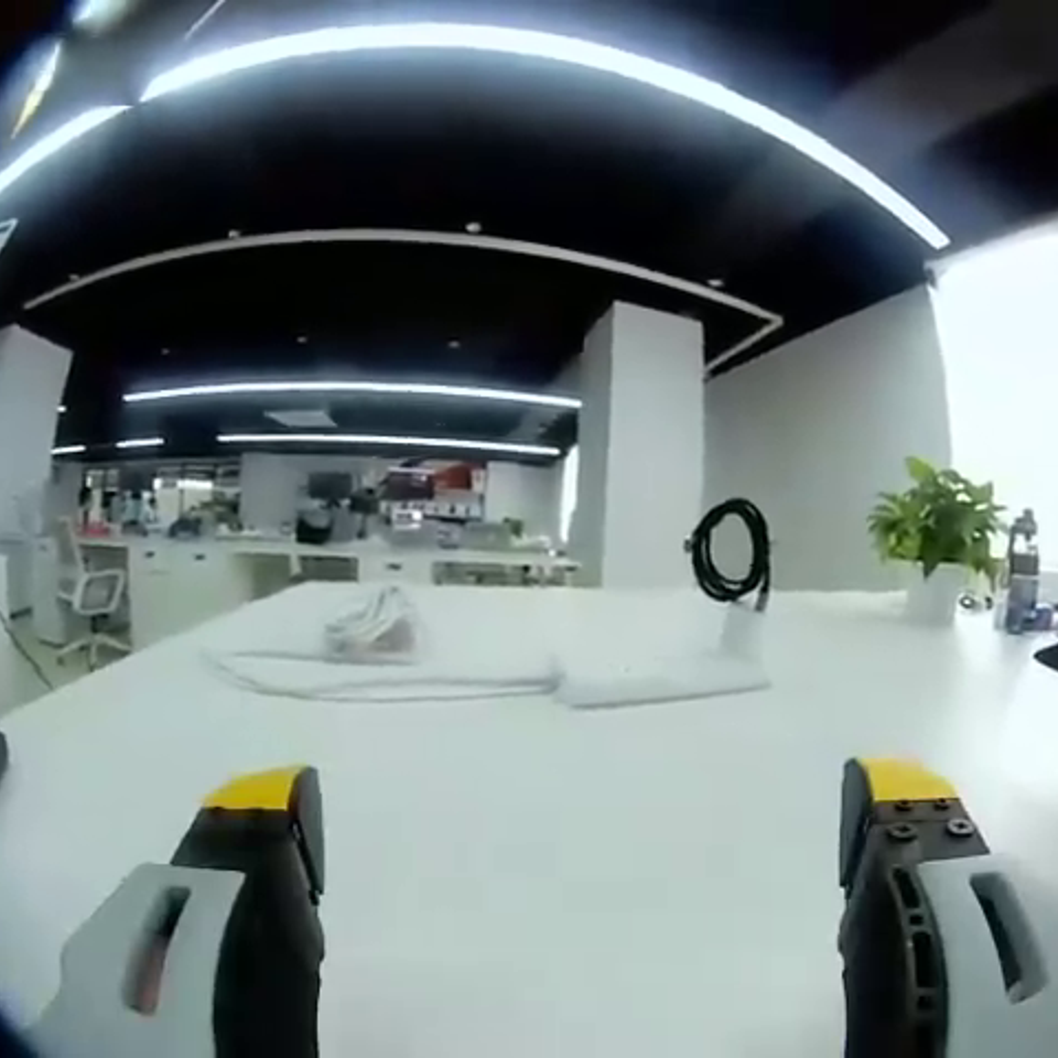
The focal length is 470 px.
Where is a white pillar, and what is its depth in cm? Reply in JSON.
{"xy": [644, 375], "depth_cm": 307.6}
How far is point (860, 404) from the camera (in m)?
2.417
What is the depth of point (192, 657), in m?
0.340
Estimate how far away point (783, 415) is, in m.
3.099
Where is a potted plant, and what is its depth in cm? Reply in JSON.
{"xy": [933, 527], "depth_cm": 76.9}
